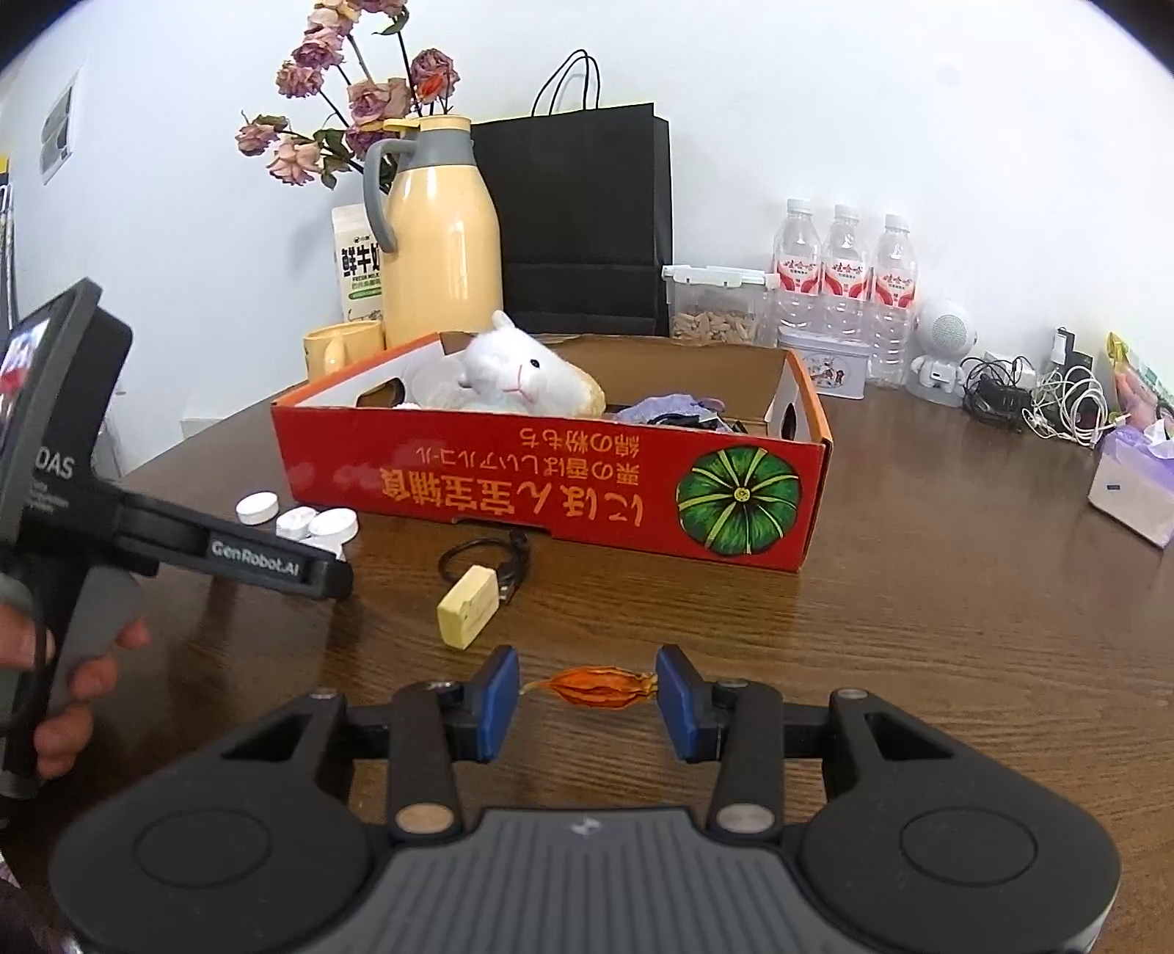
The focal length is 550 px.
The small yellow block length?
Somewhere around 3.6 cm.
From the camera's point of view, which is nearer: the small yellow block or the red cardboard box?
The small yellow block is nearer.
